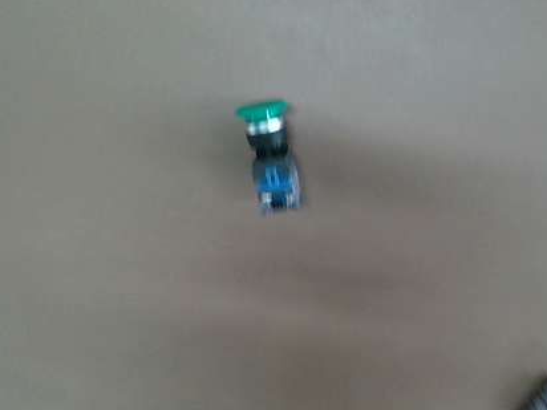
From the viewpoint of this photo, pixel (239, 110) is 0.383 m away.
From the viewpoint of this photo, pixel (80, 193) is 0.444 m away.
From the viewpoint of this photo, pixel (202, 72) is 0.407 m away.
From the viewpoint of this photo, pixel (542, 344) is 0.418 m away.
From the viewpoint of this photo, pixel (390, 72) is 0.386 m away.
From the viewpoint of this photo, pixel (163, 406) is 0.485 m away.
